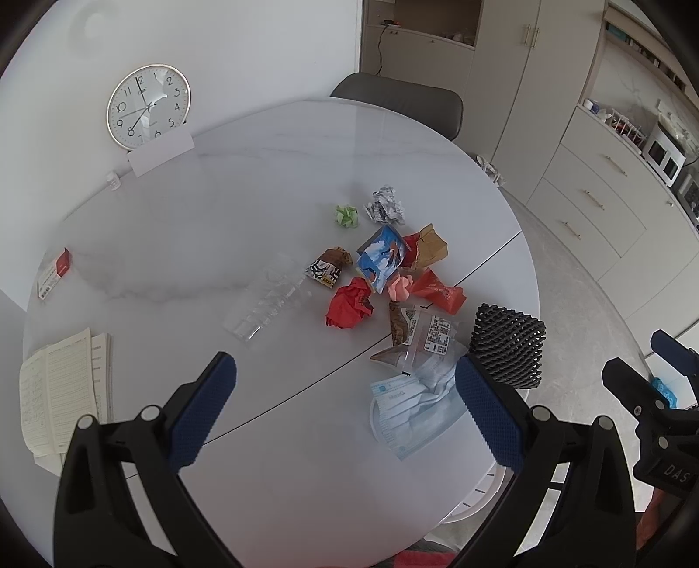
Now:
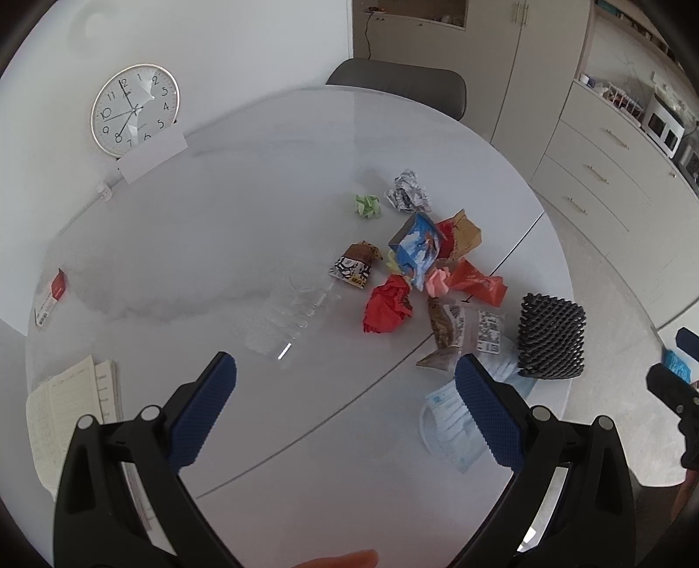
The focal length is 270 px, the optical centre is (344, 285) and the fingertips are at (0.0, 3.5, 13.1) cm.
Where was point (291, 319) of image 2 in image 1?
[265, 308]
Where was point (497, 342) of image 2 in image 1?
[445, 344]
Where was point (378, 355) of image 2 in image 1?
[338, 347]
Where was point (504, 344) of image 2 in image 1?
[454, 347]
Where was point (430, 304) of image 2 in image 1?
[391, 307]
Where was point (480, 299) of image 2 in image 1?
[439, 306]
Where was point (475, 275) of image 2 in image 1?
[436, 284]
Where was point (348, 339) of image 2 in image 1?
[313, 330]
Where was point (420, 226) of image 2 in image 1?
[385, 236]
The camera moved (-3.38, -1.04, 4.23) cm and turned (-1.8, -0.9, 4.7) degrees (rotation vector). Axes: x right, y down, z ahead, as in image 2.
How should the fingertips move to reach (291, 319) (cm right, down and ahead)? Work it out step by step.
Match in image 1: (265, 308)
Lens distortion: too large to triangulate
Depth by eye ≈ 31.3 cm
Right of the camera ≈ -6.3 cm
Down from the camera ≈ 4.0 cm
From the fingertips = (right, down, depth) - fingertips = (-6.3, 4.0, 31.3) - (0.0, 3.5, 13.1) = (-6.3, 0.5, 18.2) cm
If I closed now, would that point be between the fingertips? no
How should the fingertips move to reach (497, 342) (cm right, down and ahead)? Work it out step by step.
Match in image 1: (445, 344)
Lens distortion: too large to triangulate
Depth by eye ≈ 23.4 cm
Right of the camera ≈ 15.2 cm
Down from the camera ≈ 5.7 cm
From the fingertips = (right, down, depth) - fingertips = (15.2, 5.7, 23.4) - (0.0, 3.5, 13.1) = (15.2, 2.2, 10.3) cm
If I closed now, would that point be between the fingertips? no
